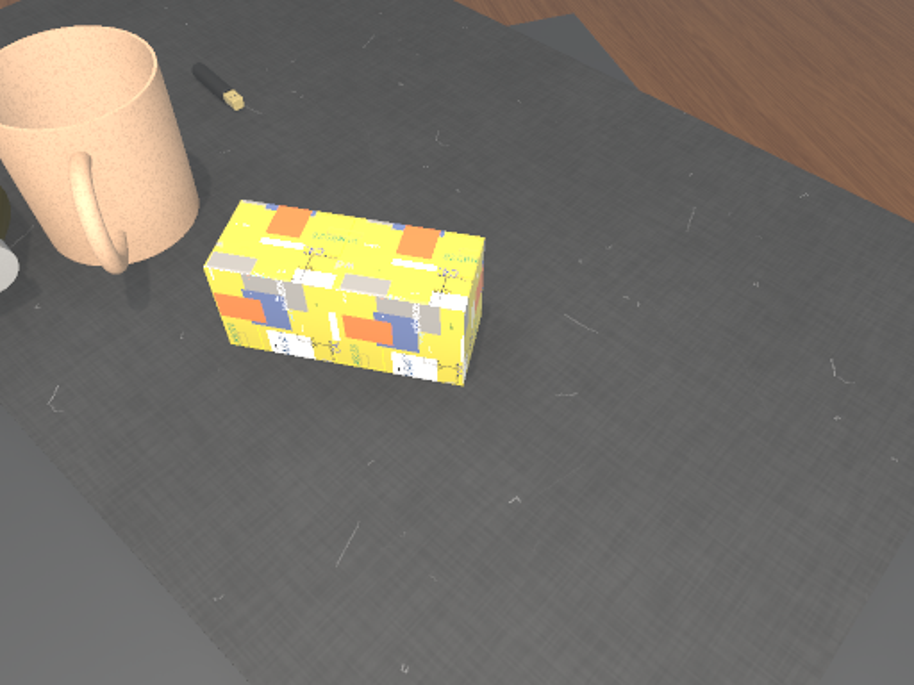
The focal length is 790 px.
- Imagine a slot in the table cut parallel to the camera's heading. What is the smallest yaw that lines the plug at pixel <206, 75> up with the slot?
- ~42 deg
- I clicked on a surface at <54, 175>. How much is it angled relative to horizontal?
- ~89 deg
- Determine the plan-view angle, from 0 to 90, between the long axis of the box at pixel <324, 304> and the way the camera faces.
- ~78 deg
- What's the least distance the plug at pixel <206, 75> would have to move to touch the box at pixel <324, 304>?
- ~0.15 metres
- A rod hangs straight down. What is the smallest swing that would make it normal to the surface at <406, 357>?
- ~90 deg
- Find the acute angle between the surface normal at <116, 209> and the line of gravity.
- ~88 deg
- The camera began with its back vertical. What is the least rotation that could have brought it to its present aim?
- ~52 deg
